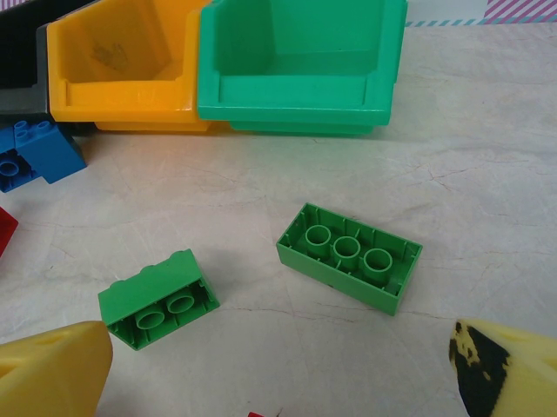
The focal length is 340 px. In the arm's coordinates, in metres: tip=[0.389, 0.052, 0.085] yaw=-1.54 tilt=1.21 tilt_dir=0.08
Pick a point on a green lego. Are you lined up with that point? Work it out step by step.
Green lego: pixel (362, 261)
Where the gripper would land if it went straight down: (302, 404)
Gap right in the picture ≈ 0.034 m
Gap up in the picture ≈ 0.058 m
Picture right, in the arm's axes = (cos(yaw), sin(yaw)) = (cos(-1.54), sin(-1.54)) = (0.031, -1.000)
Picture up, in the arm's axes = (-sin(yaw), cos(yaw)) = (1.000, 0.031)
Move = gap right × picture right + gap up × picture up = 0.034 × (0.031, -1.000) + 0.058 × (1.000, 0.031) = (0.059, -0.032) m
Goal = tip + move = (0.389, 0.052) + (0.059, -0.032) = (0.448, 0.020) m
Distance to move = √(0.059² + (-0.032)²) = 0.067 m
Lined up (within 0.02 m)? 0.067 ≥ 0.02, so no
